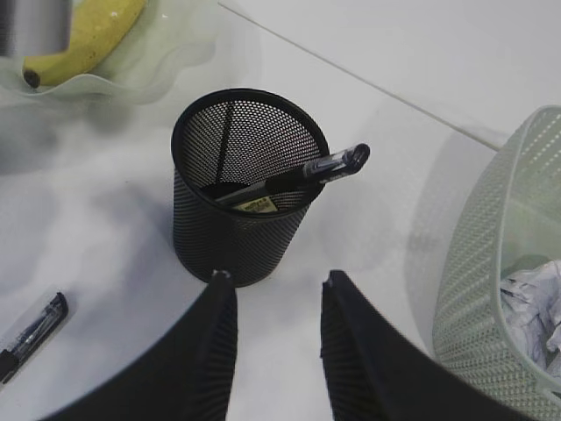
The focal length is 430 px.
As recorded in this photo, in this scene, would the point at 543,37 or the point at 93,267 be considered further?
the point at 543,37

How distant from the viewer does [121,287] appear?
0.27 m

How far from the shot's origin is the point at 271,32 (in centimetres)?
43.8

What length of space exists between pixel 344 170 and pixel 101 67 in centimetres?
25.5

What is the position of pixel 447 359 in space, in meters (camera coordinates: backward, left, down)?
(-0.272, -0.103, 0.104)

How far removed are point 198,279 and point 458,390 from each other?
23.5cm

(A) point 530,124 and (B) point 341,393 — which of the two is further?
(A) point 530,124

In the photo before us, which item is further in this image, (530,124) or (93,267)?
(530,124)

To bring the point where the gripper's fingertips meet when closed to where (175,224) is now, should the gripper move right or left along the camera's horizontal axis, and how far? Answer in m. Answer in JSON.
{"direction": "left", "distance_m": 0.064}

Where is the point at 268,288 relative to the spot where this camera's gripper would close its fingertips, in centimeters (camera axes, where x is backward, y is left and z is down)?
(-17.1, 0.8, 3.9)

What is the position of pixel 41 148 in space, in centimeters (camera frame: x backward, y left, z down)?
(-31.2, 17.3, -3.2)

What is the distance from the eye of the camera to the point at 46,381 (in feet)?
0.78

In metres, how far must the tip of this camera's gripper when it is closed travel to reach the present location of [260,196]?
0.13

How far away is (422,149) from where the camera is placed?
1.293 feet

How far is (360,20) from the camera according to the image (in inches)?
18.90

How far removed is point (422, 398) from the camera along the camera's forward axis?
63 millimetres

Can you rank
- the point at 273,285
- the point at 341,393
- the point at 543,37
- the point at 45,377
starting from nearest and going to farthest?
the point at 341,393 < the point at 45,377 < the point at 273,285 < the point at 543,37

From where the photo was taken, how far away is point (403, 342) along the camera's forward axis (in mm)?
82

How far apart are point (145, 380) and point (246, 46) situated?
1.278 ft

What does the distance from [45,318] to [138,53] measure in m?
0.23

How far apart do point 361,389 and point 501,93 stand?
1.535 feet

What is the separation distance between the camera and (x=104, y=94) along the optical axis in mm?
349

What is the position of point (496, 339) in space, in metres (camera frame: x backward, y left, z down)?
(-0.215, -0.106, 0.072)

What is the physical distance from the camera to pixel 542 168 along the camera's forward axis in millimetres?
354

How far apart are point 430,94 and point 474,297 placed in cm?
25.6

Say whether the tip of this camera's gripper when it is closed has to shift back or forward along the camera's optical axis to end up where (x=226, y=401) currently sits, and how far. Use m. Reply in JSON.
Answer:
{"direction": "back", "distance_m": 0.019}

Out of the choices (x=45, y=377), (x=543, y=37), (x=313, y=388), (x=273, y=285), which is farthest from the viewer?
(x=543, y=37)
